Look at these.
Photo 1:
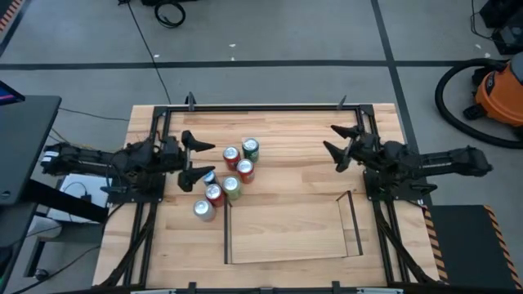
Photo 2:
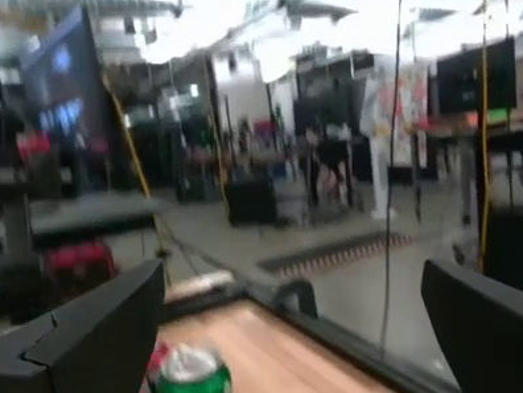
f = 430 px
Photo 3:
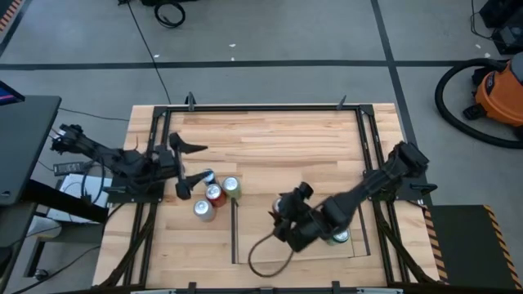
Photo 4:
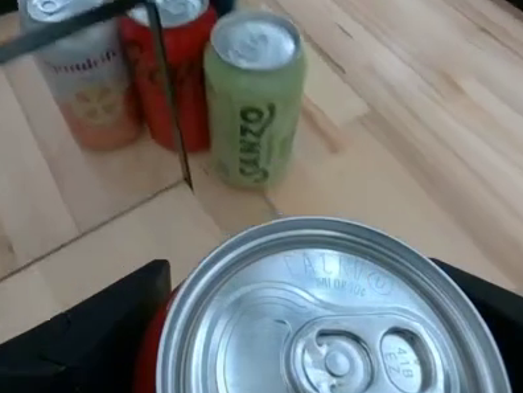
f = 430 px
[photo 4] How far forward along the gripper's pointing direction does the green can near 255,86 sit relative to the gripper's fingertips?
Around 16.1 cm.
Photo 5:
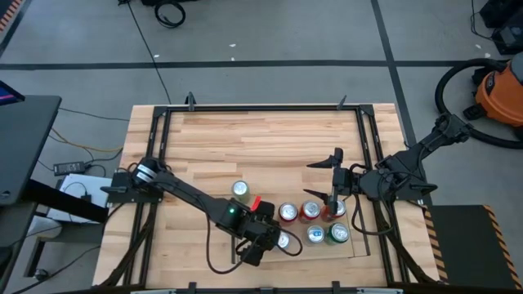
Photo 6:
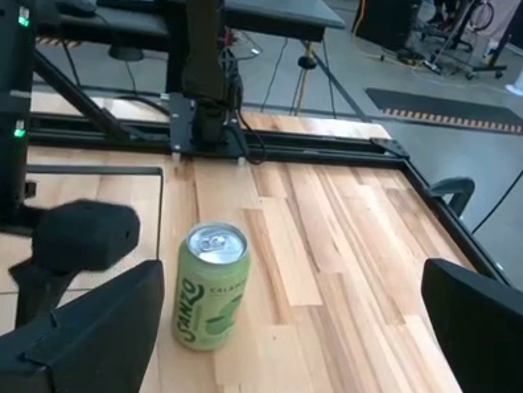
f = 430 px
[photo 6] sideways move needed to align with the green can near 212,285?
5.0 cm to the left.
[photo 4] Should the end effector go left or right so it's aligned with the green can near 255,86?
Left.
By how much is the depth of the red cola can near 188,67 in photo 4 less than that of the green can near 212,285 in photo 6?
8.5 cm.
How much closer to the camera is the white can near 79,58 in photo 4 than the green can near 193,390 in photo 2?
6.8 cm.
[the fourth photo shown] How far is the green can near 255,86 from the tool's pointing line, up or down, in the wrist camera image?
3.1 cm up.
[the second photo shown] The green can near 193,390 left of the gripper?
Yes.
